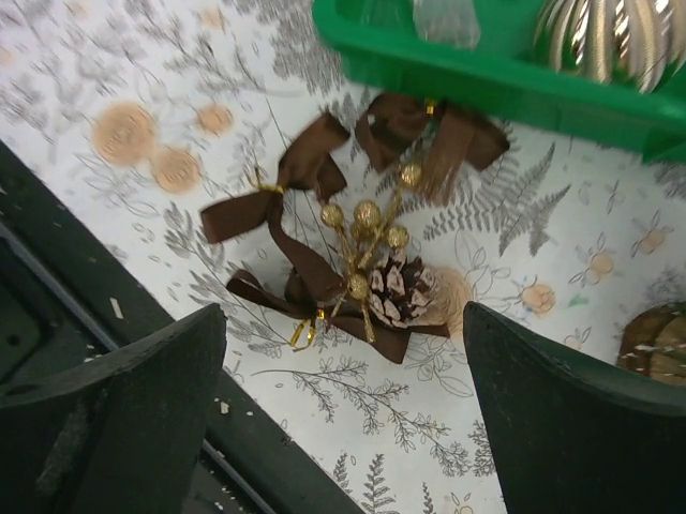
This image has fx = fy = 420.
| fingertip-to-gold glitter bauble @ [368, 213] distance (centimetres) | 10.2 |
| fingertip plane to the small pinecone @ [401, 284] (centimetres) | 4.7 |
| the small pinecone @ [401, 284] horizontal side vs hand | right |
